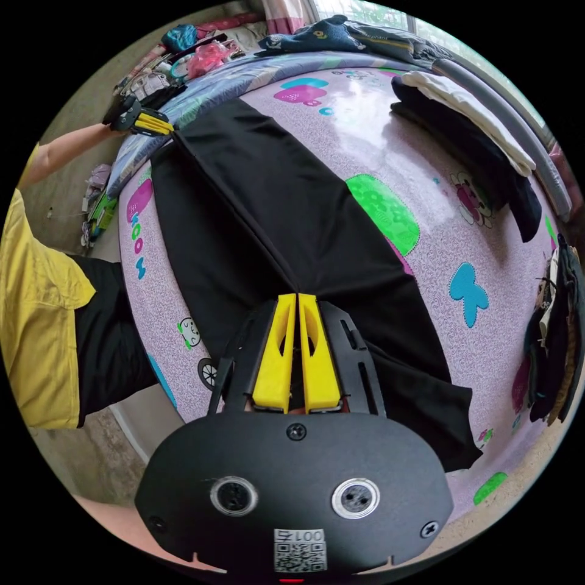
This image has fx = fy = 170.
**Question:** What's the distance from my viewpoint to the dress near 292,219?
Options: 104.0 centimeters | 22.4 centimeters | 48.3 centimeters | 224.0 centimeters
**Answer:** 22.4 centimeters

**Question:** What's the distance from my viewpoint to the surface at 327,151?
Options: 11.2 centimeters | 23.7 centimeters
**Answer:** 23.7 centimeters

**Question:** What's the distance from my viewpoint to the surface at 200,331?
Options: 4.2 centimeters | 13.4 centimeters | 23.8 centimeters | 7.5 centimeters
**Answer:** 23.8 centimeters

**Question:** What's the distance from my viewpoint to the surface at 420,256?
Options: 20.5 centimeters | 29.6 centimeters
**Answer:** 20.5 centimeters

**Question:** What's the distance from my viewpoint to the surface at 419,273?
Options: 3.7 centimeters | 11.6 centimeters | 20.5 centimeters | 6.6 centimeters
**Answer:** 20.5 centimeters

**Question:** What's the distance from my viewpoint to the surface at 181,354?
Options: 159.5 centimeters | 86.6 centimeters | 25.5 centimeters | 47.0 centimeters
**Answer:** 25.5 centimeters

